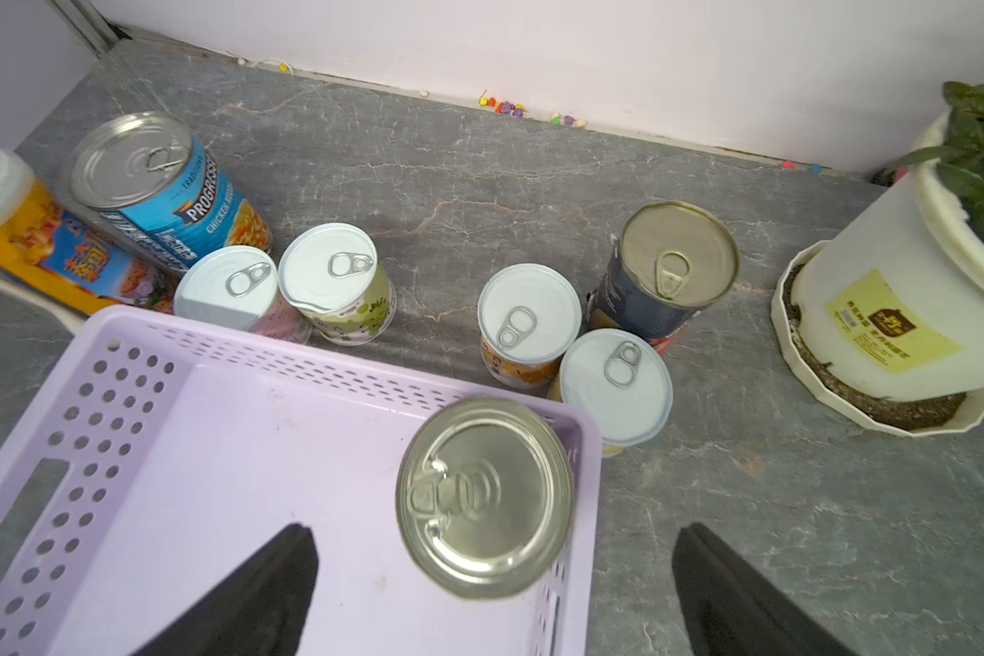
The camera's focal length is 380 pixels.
<question>In the left-right direction, how far is the dark can near column 671, row 271 from the fingers? (in centimeters) Roughly is fine.</question>
<answer>Right 11 centimeters</answer>
<question>Robot, how far forward along the gripper's pointing direction is the dark can near column 671, row 271 from your fingertips? (in centimeters) Roughly is fine.</question>
<answer>~17 centimeters</answer>
